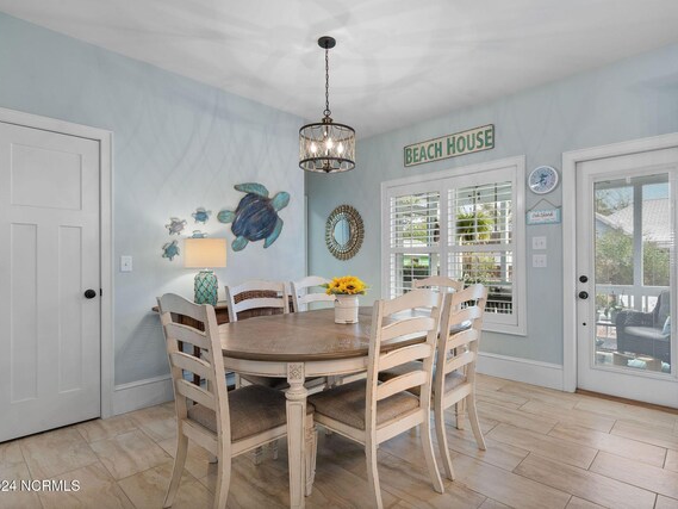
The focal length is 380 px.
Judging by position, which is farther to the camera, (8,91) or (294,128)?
(294,128)

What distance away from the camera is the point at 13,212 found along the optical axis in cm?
253

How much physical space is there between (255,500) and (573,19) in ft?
11.1

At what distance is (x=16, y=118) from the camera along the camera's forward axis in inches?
99.8

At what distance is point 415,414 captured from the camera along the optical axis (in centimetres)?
183

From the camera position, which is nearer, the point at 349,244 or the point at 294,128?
the point at 294,128

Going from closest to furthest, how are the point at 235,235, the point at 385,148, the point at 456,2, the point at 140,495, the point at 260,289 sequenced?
the point at 140,495, the point at 456,2, the point at 260,289, the point at 235,235, the point at 385,148

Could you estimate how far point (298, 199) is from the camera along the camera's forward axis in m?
4.20

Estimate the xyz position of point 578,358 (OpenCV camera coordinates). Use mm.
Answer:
(2061, 890, 3205)

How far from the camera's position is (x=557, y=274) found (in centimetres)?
327

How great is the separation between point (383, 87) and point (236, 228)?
1877mm

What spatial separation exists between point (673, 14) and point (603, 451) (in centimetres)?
276

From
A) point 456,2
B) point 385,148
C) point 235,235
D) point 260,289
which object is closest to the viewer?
point 456,2

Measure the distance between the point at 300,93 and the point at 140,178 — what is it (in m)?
1.60

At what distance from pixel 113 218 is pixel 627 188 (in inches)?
158

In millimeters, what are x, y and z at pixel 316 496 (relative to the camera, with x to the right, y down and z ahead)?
(-107, 1164, 1846)

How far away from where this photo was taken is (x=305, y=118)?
425 cm

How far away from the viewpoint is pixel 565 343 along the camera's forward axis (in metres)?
3.21

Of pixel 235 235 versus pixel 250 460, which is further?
pixel 235 235

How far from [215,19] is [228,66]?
628 mm

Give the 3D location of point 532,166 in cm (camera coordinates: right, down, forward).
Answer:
(177, -81, 343)

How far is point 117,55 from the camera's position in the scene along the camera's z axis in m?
2.97

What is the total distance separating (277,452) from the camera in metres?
2.24
